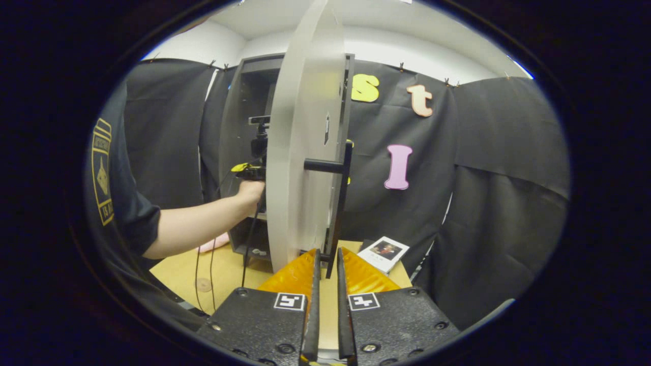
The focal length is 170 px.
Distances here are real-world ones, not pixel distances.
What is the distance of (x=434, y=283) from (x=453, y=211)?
0.65 m

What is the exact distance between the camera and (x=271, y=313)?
5.1 cm

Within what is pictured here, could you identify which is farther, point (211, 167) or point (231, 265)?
point (211, 167)

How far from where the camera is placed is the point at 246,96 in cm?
40.1

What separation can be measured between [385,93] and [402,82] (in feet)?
0.56

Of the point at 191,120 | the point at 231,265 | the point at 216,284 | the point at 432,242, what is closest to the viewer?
the point at 216,284

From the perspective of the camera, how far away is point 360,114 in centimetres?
81.8

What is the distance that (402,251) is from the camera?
0.73m

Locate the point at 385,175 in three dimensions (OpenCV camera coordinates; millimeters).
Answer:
(372, -155, 913)

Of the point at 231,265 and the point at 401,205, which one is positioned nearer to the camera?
the point at 231,265

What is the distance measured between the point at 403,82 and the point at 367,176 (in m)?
0.74

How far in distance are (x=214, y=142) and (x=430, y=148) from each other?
4.383 feet

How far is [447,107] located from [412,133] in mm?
400

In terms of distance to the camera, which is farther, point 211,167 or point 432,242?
point 432,242

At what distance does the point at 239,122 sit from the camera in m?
0.42

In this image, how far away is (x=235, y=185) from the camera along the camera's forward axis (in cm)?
48.5

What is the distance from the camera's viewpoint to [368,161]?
89.8 cm

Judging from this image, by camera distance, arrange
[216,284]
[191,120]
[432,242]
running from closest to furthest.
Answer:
[216,284], [191,120], [432,242]

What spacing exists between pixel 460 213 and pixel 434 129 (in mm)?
633

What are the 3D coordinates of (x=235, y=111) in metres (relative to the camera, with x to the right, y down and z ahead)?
(-0.259, -0.299, 0.390)

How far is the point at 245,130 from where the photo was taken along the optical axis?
46.2cm

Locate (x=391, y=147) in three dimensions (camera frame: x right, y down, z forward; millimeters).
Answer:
(401, -329, 857)

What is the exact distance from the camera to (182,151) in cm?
70.3
